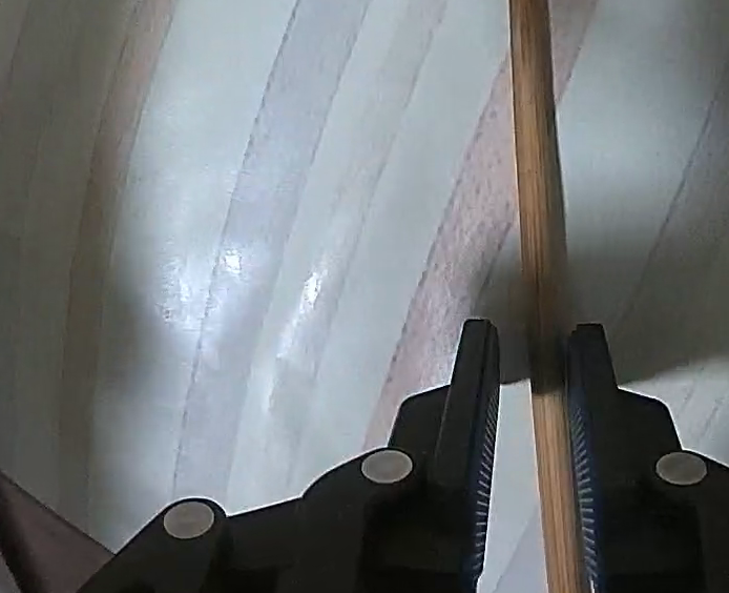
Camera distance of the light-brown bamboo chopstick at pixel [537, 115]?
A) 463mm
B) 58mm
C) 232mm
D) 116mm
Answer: D
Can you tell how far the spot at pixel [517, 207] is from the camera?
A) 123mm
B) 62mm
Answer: A
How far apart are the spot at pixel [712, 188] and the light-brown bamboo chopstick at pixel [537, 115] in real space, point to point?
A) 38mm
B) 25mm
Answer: A
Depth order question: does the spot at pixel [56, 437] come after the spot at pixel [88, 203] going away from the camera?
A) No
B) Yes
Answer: B
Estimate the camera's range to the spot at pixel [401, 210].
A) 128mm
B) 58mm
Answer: A
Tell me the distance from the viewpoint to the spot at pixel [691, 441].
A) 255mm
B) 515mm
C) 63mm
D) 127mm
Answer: D
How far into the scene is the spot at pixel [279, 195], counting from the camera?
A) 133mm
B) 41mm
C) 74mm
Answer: A
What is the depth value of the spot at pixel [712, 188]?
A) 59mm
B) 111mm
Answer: B
